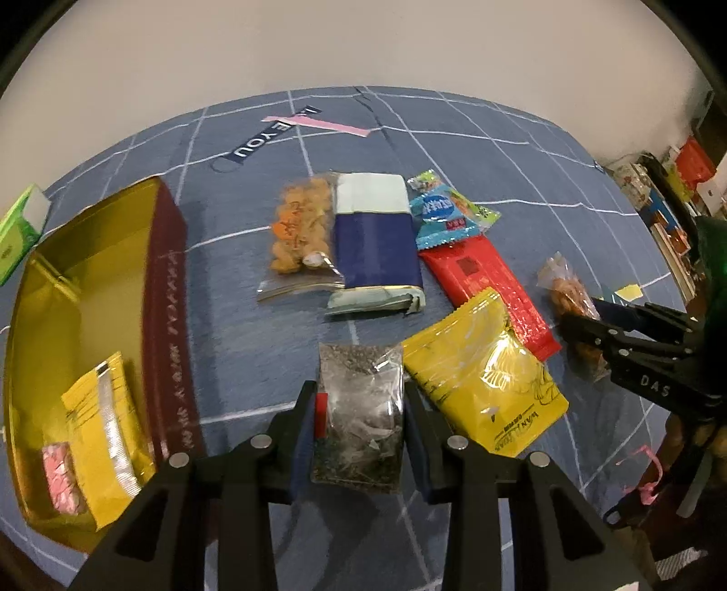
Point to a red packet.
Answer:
(506, 295)

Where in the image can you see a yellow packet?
(105, 436)

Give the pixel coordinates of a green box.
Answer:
(18, 232)

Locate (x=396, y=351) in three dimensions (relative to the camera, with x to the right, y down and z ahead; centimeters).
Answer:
(1.6, 1.6, 11.8)

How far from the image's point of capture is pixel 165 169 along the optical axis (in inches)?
8.56

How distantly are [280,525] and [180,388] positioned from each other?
8.8 cm

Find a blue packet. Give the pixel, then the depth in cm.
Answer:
(445,213), 17.3 cm

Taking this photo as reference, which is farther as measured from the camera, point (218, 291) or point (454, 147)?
point (454, 147)

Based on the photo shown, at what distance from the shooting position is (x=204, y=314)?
0.157 metres

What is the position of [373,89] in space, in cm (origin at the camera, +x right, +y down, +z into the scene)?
(2.3, -33.9, 32.3)

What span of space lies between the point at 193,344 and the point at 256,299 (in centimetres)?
4.9

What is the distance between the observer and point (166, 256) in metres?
0.139

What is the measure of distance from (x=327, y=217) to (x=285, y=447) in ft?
0.449

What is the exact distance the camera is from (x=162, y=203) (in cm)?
13.9

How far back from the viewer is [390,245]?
169 mm

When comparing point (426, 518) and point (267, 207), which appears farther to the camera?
point (267, 207)

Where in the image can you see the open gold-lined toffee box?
(50,291)

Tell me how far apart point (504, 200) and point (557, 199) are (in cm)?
10.1

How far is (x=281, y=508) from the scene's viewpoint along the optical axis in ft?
0.376

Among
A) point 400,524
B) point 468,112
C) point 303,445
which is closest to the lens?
point 303,445

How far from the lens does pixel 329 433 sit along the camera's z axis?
102mm

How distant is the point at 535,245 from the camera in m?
0.209

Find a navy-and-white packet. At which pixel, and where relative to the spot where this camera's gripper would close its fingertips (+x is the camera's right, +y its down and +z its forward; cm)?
[377, 245], offset (1.2, -7.7, 3.8)
